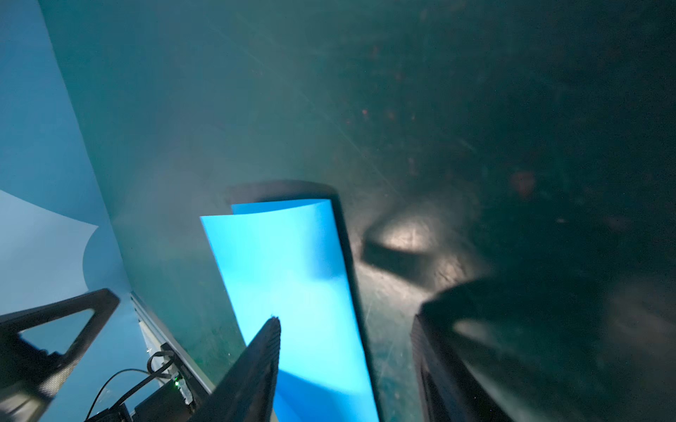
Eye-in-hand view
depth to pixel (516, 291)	7.3 cm.
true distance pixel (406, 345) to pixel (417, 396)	2.5 cm.
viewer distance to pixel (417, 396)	10.7 cm.
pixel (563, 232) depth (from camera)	6.3 cm.
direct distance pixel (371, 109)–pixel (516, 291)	7.2 cm.
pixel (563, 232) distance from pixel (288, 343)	14.4 cm.
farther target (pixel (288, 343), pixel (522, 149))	Pixel (288, 343).
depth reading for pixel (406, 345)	10.3 cm.
